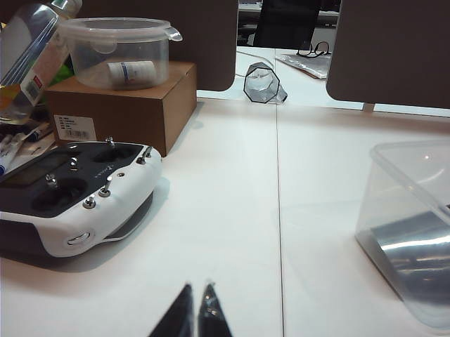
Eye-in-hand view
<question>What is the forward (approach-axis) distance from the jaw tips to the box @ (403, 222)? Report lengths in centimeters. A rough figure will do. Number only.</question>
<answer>17</answer>
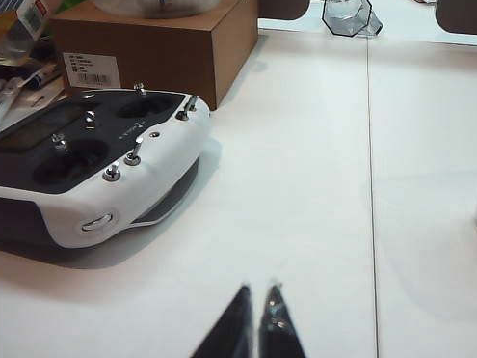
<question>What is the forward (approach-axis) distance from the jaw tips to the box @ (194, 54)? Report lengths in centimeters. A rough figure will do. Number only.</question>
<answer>37</answer>
